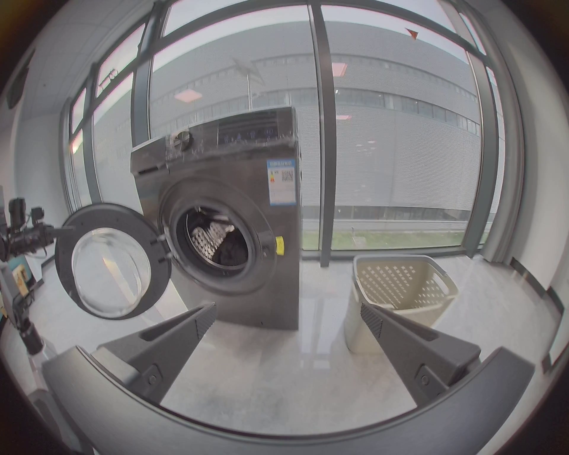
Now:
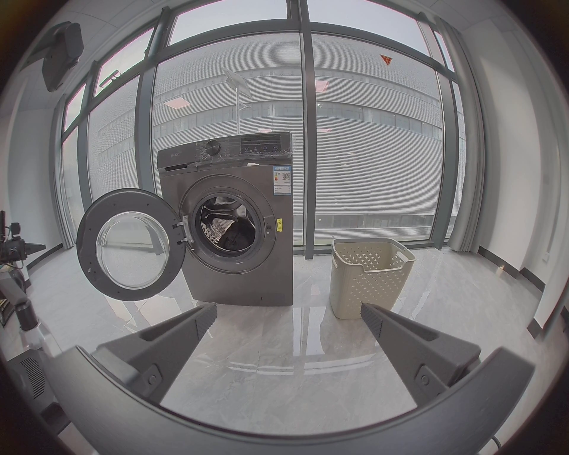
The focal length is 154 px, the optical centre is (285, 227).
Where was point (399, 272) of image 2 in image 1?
[435, 309]
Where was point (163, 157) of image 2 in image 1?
[136, 158]
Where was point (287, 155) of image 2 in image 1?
[289, 143]
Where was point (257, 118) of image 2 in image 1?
[262, 100]
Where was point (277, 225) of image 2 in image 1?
[277, 246]
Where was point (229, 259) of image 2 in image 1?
[223, 278]
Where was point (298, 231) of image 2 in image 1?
[312, 234]
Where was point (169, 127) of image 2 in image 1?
[165, 119]
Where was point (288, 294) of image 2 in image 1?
[293, 319]
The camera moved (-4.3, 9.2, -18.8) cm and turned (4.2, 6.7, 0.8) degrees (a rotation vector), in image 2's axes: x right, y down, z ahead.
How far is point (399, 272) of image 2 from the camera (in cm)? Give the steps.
Same point in image 1: (435, 309)
Lens distortion: too large to triangulate
Estimated depth ≈ 56.3 cm
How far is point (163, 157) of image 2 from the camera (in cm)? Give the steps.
Same point in image 1: (136, 158)
Lens distortion: too large to triangulate
Estimated depth ≈ 51.4 cm
